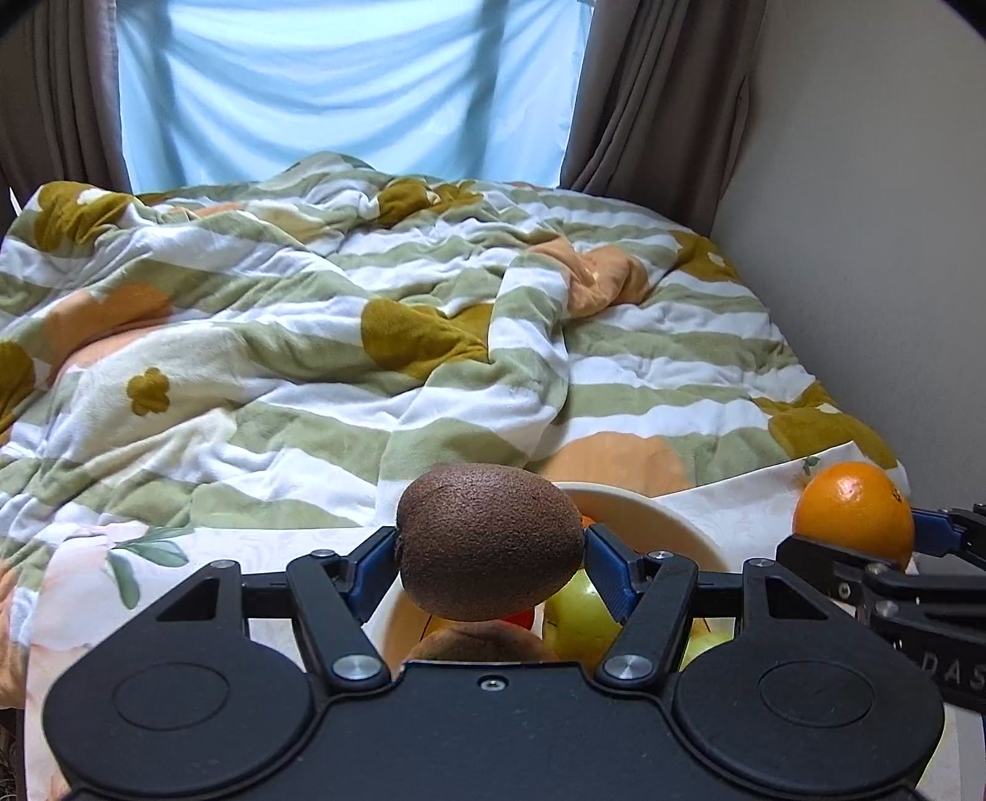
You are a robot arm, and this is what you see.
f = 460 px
How about the kiwi at <491, 540>, does it exceed 1 in across?
A. No
B. Yes
B

distance camera the kiwi at <491, 540>
A. 20.8 in
B. 4.6 in
C. 2.1 in
D. 9.8 in
B

